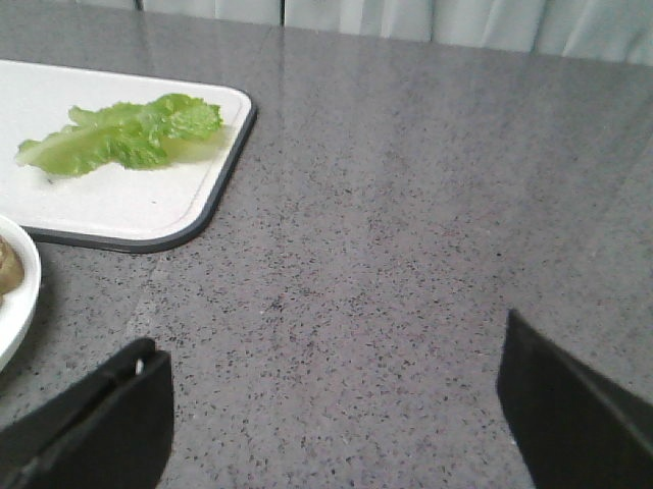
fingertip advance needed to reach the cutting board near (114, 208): 250 mm.
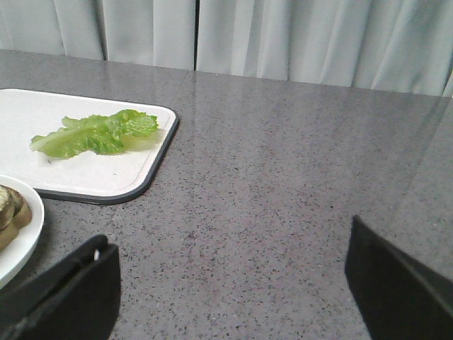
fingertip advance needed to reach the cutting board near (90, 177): 275 mm.
